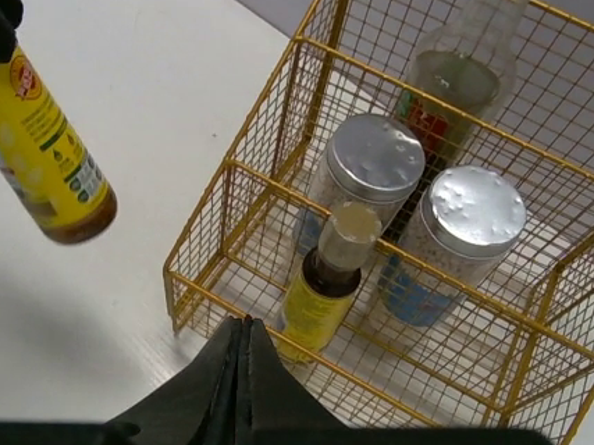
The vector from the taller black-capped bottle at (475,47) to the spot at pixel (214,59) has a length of 14.1 inches.
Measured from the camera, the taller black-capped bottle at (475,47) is 12.8 inches away.
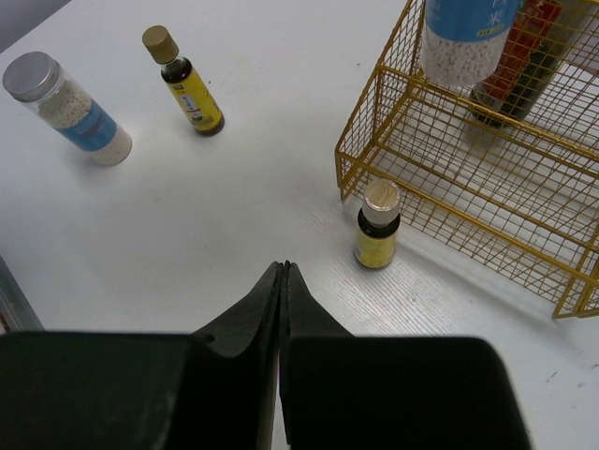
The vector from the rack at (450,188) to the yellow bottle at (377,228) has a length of 6.5 inches.
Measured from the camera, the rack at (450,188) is 16.6 inches away.
